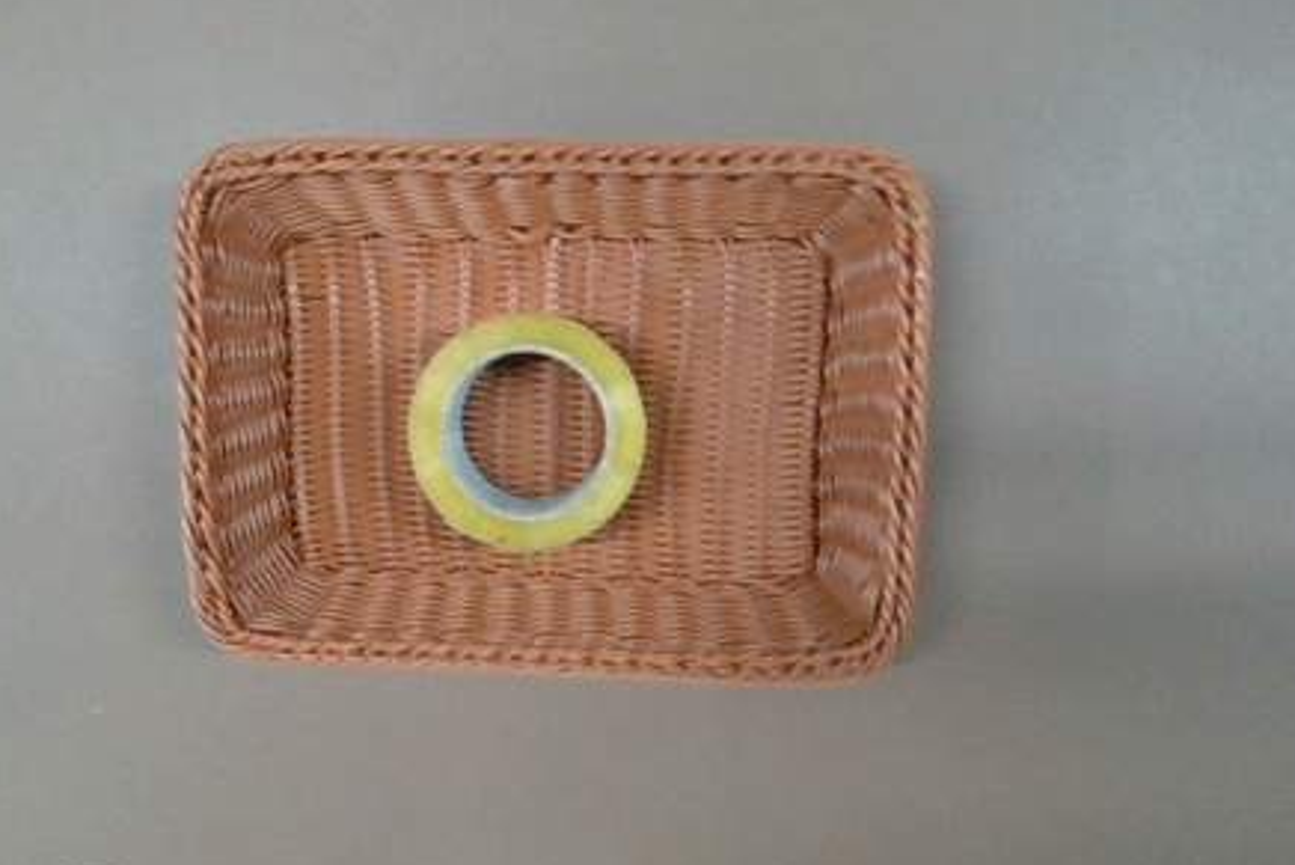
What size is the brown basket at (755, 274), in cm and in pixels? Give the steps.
Physical size ≈ 34.5 cm
Edges: (184, 407), (926, 413)
Size in the image = √((926 - 184)² + (413 - 407)²) = 742 px
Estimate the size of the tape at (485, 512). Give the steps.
Physical size ≈ 11.4 cm
Edges: (528, 313), (528, 551)
Size in the image = 551 - 313 = 238 px
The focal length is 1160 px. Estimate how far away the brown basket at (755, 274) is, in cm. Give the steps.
Depth = focal length · physical size / size in the image = 1160 · 34.5 / 742 = 53.9 cm
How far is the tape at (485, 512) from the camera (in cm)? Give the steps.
Depth = focal length · physical size / size in the image = 1160 · 11.4 / 238 = 55.6 cm
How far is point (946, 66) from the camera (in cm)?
55.5
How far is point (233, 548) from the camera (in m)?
0.571
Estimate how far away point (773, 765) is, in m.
0.611
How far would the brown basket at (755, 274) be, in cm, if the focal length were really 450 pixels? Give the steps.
Depth = focal length · physical size / size in the image = 450 · 34.5 / 742 = 20.9 cm
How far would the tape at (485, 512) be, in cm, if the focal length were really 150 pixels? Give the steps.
Depth = focal length · physical size / size in the image = 150 · 11.4 / 238 = 7.2 cm
